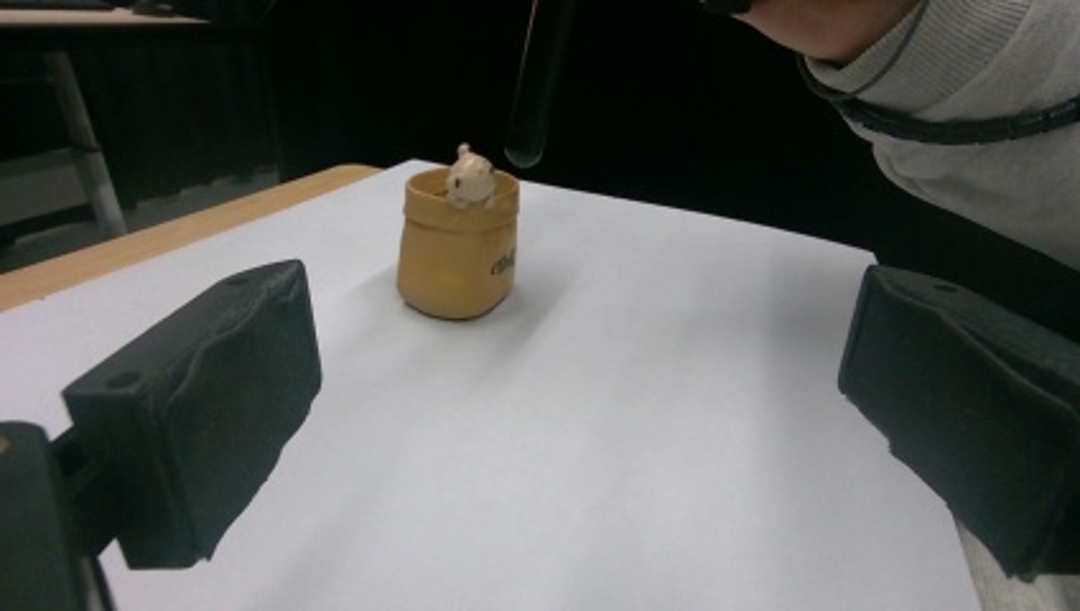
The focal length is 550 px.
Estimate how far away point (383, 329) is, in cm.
33.2
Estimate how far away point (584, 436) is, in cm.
26.3
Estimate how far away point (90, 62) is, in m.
1.701
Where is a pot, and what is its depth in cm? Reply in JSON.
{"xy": [459, 250], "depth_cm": 32.5}
